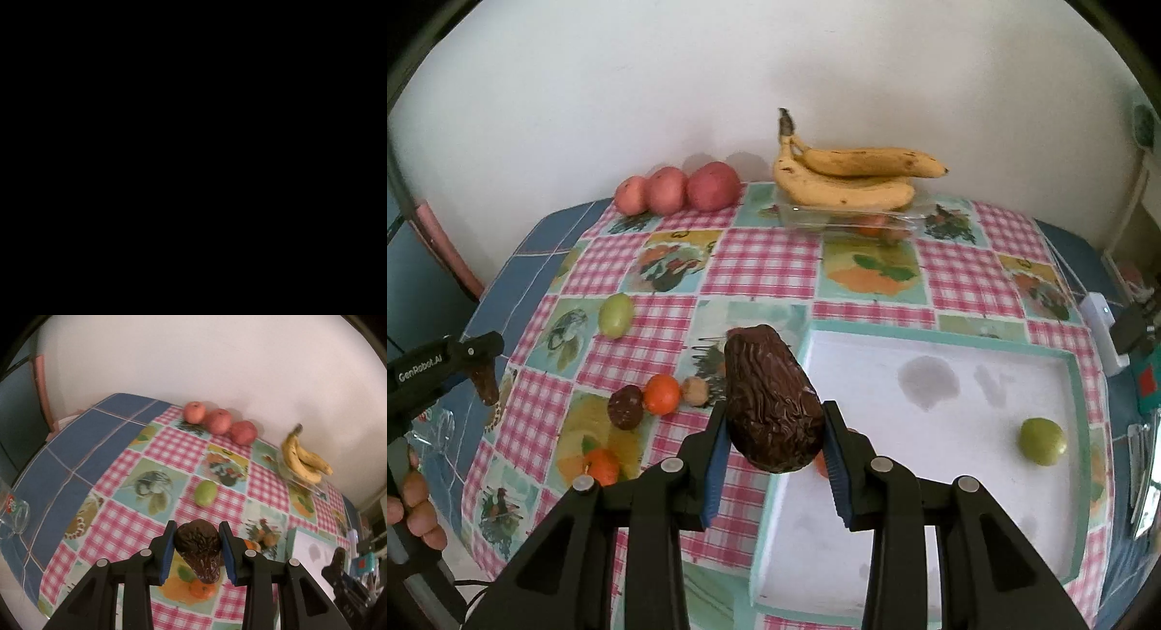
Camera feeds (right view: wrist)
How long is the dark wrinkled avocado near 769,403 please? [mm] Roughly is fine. 54 mm
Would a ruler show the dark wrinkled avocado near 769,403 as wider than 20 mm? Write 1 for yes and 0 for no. 1
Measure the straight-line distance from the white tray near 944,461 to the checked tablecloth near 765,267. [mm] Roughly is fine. 258 mm
